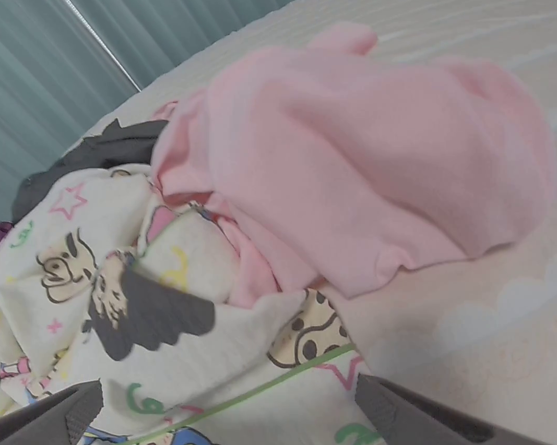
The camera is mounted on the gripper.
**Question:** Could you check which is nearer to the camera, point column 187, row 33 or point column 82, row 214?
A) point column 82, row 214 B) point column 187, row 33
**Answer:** A)

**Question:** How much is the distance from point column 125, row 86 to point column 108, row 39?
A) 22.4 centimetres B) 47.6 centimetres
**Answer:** A)

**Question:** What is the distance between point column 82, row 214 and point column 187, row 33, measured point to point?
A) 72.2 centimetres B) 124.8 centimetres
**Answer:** B)

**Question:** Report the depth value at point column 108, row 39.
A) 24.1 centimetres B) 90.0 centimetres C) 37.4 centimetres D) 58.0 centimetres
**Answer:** B)

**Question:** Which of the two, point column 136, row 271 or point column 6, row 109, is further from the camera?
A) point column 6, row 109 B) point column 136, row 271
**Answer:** A)

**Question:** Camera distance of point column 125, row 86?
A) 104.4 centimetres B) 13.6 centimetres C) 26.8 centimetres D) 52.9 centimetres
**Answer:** A)

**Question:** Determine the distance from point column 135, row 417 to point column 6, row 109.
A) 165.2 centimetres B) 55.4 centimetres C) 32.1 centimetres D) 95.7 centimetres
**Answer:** A)

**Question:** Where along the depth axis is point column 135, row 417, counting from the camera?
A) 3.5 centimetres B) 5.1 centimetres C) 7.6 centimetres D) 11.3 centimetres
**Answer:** C)

